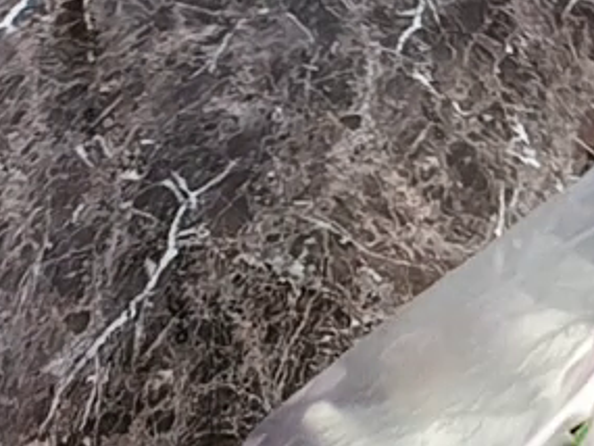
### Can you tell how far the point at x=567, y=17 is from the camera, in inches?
about 25 in

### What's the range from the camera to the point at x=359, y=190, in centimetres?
about 51 cm

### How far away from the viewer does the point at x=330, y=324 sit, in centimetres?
about 45 cm

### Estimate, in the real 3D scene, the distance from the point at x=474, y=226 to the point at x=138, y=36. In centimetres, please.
about 31 cm

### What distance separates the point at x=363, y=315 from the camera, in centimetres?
about 45 cm

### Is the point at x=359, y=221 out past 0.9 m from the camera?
no

